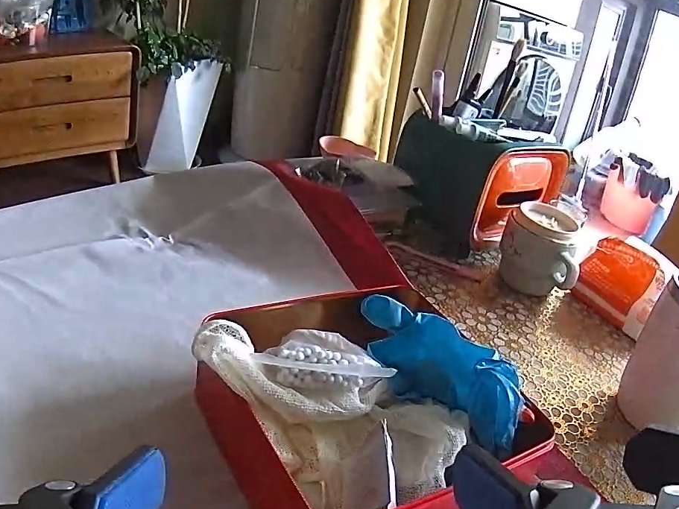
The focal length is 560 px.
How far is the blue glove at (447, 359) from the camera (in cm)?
34.5
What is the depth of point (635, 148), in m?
2.393
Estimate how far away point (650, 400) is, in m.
0.407
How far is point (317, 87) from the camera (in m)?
1.694
